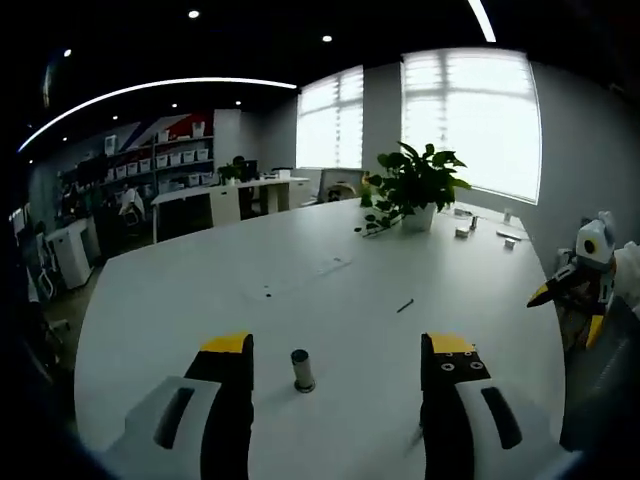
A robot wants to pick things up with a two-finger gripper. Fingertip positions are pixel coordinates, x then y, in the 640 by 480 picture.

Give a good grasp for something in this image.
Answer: [[282, 369], [323, 372]]

